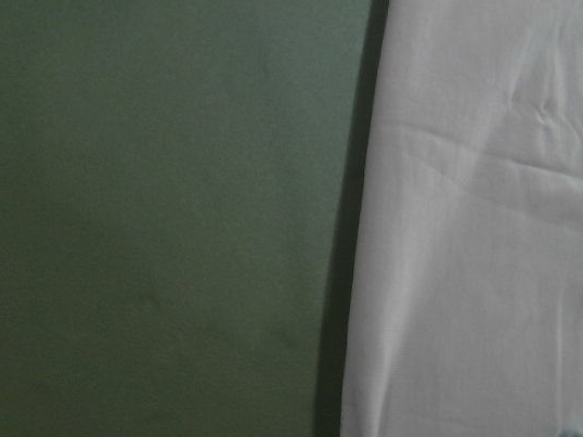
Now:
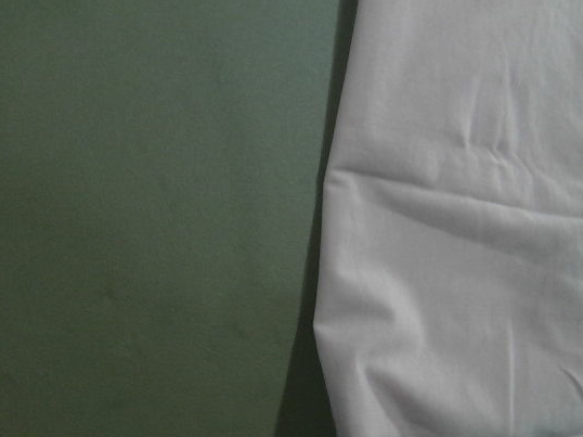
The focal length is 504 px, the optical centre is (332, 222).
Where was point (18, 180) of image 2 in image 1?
[55, 174]
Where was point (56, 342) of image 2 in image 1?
[94, 348]
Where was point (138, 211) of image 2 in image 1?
[180, 208]
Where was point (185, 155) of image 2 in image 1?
[230, 148]
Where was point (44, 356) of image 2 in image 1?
[81, 363]
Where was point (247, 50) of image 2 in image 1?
[296, 36]
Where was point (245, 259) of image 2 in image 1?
[293, 261]
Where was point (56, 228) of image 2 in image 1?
[95, 225]
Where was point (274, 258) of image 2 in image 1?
[324, 260]
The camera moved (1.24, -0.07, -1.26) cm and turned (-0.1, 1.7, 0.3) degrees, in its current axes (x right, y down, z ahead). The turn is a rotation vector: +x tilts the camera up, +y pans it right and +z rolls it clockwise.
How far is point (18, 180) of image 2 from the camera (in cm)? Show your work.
Match in image 1: (55, 174)
Lens distortion: small
Without the rotation = (55, 174) rotated by (0.1, -1.7, -0.3) degrees = (35, 174)
Disparity in x = 35 − 18 = 17 px
Pixels from centre = 35 − 332 = -297 px
Depth = (focal length × move right − pixels from centre × move ahead) ÷ disparity = (504 × 1.24 − (-297) × (-1.26)) ÷ 17 = (624.96 − 374.22) ÷ 17 = 250.74 ÷ 17 = 14.7 cm
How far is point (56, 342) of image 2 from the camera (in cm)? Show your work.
Match in image 1: (94, 348)
Lens distortion: small
Without the rotation = (94, 348) rotated by (0.1, -1.7, -0.3) degrees = (76, 350)
Disparity in x = 76 − 56 = 20 px
Pixels from centre = 76 − 332 = -256 px
Depth = (focal length × move right − pixels from centre × move ahead) ÷ disparity = (504 × 1.24 − (-256) × (-1.26)) ÷ 20 = (624.96 − 322.56) ÷ 20 = 302.4 ÷ 20 = 15.1 cm
